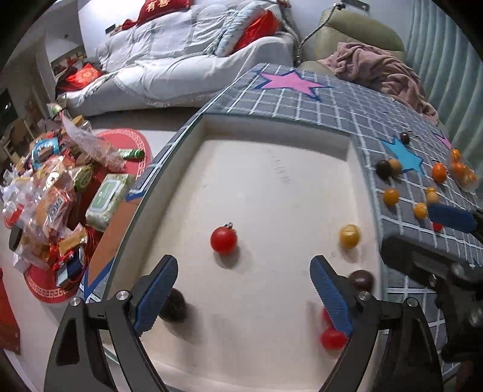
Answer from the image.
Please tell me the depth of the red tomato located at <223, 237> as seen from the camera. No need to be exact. About 0.14 m from the camera.
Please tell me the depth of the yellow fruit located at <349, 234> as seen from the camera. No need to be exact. About 0.14 m from the camera.
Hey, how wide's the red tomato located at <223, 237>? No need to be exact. 0.02 m
